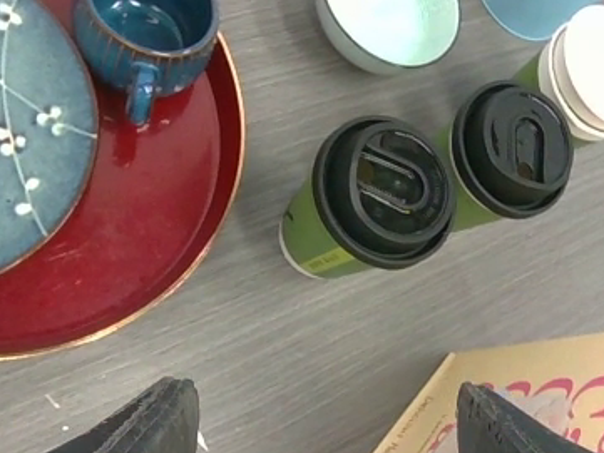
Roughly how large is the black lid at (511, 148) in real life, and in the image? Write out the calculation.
Physical size ≈ 8.0 cm
Edge pixels: (488, 206), (534, 93)
Size in pixels = √((534 − 488)² + (206 − 93)²) = 122 px
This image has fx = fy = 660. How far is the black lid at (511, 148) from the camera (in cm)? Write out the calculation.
Depth = focal length × physical size / size in pixels = 660 × 8.0 / 122 = 43.3 cm
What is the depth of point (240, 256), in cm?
44.8
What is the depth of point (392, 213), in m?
0.361
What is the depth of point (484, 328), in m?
0.521
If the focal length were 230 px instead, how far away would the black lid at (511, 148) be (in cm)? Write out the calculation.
Depth = focal length × physical size / size in pixels = 230 × 8.0 / 122 = 15.1 cm
